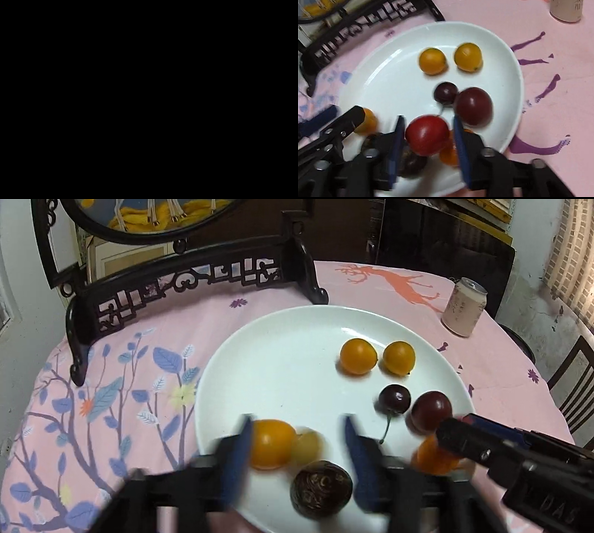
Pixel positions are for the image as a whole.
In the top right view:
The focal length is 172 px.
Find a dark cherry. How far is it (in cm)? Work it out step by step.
Position in the image: (445, 91)
Endpoints: (440, 103), (450, 82)
Size in the image = sqrt((450 - 440)^2 + (103 - 82)^2) = 23 px
True size ≈ 2.6 cm
Distance from the camera = focal length * true size / size in the image = 172 * 2.6 / 23 = 19.4 cm
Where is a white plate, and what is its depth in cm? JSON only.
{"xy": [388, 73], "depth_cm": 28.1}
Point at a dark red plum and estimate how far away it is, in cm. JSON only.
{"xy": [474, 105], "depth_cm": 15.2}
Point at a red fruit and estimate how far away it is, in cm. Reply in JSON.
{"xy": [426, 138], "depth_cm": 11.5}
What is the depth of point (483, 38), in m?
0.222
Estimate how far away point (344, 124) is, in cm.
13.5
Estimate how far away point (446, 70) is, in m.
0.241
